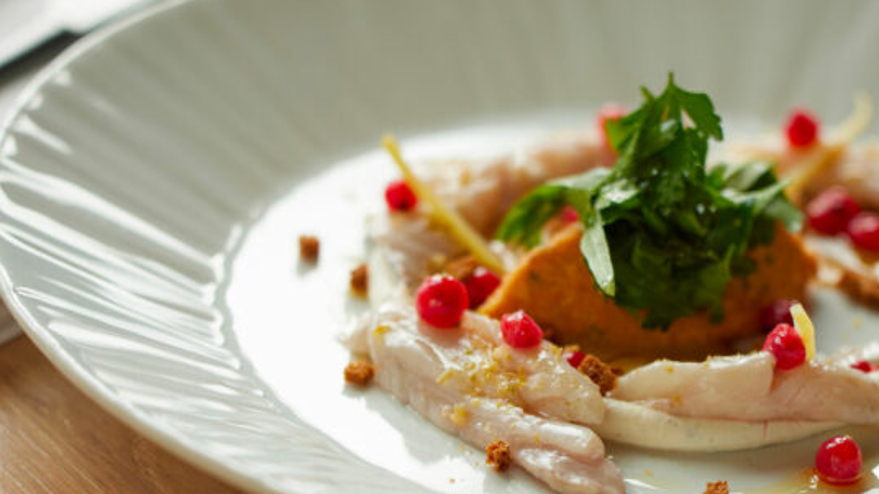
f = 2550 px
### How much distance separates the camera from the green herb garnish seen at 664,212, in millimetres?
Roughly 573 millimetres

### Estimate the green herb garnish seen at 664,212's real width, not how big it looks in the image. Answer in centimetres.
Roughly 6.5 centimetres

